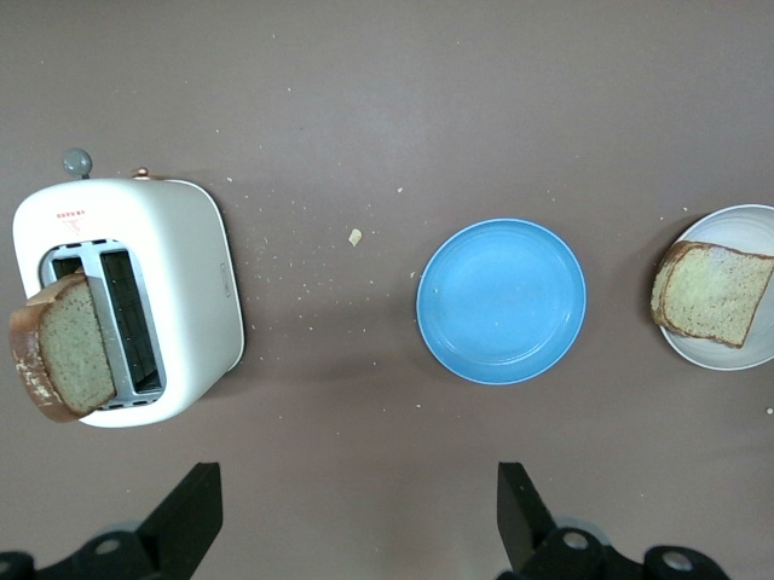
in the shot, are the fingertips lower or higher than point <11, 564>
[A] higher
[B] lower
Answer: A
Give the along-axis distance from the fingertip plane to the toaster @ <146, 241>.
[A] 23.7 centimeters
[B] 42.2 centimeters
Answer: A
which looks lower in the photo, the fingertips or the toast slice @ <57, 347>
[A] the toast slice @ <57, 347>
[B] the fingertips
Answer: B
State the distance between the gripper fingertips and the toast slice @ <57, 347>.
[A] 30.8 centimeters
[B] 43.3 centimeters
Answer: A
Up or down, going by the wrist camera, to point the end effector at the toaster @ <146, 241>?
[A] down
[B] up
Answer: B
